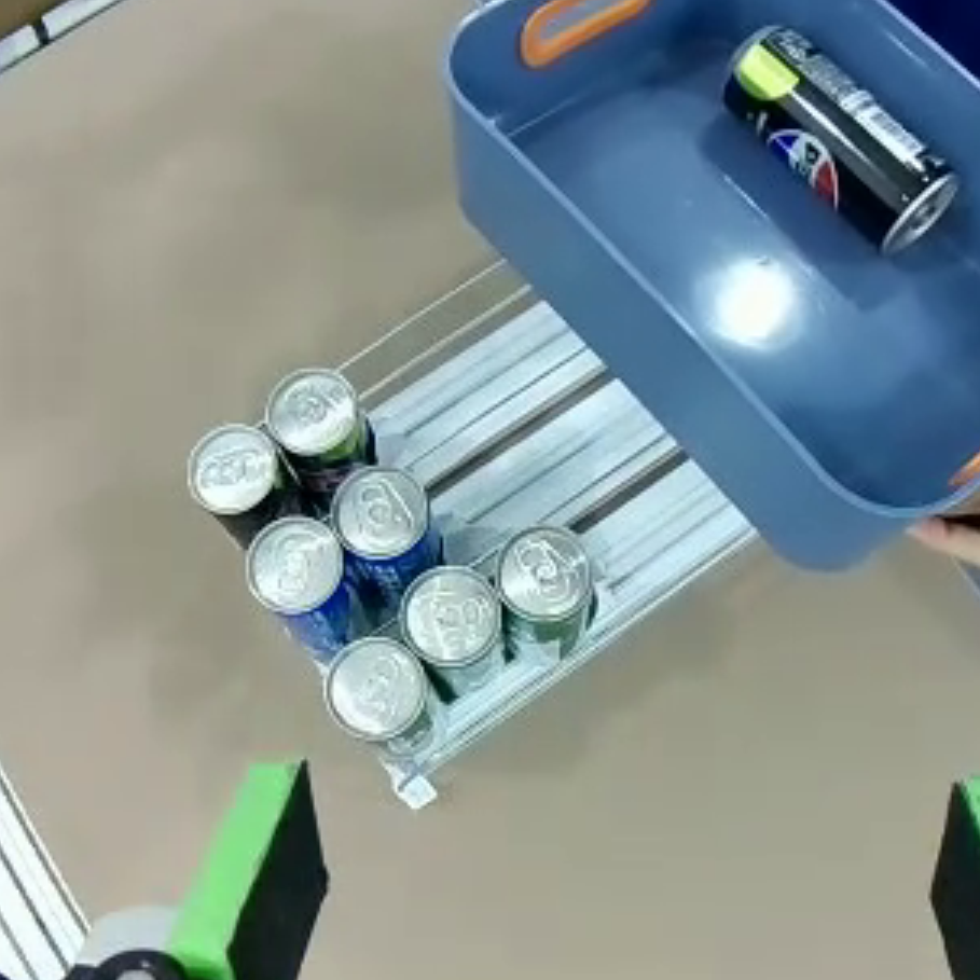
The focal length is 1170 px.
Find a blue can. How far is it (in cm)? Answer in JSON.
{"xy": [299, 583], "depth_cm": 58.3}
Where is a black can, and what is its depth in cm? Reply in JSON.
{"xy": [887, 185], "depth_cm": 50.0}
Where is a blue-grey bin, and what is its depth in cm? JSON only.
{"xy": [839, 380], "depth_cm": 51.9}
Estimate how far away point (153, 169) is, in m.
0.823
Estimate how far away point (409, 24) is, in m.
0.877
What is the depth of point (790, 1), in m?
0.536
